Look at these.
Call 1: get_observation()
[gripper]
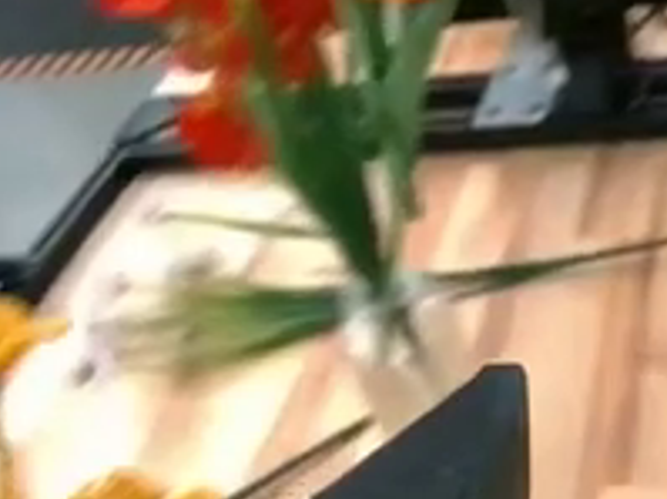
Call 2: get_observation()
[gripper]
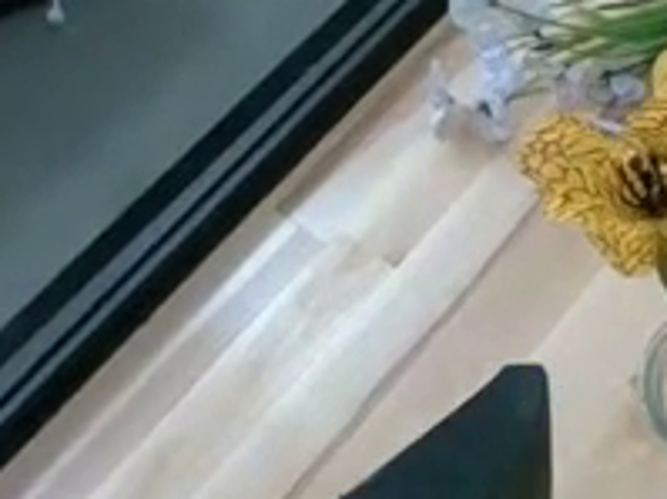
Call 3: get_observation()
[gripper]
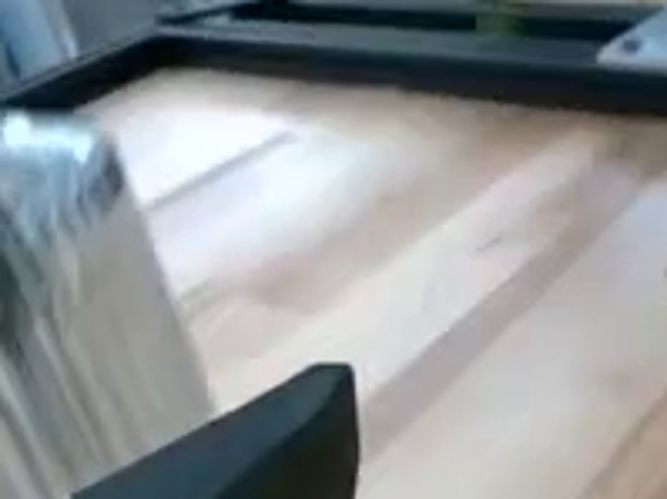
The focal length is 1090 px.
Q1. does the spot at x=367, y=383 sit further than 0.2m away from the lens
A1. Yep.

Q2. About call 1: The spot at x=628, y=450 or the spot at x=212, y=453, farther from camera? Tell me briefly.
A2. Looks like the spot at x=212, y=453.

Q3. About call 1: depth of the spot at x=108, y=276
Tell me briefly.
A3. Maybe 0.77m.

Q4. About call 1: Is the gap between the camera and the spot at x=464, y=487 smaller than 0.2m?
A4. Yep.

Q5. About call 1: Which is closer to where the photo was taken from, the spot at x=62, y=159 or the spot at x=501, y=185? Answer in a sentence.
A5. The closer one is the spot at x=501, y=185.

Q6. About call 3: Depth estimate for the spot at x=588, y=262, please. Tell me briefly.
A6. 0.32m, roughly.

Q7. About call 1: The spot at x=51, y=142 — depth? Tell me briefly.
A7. Depth: 2.83m.

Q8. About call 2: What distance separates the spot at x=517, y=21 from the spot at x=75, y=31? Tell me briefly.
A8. roughly 1.97m

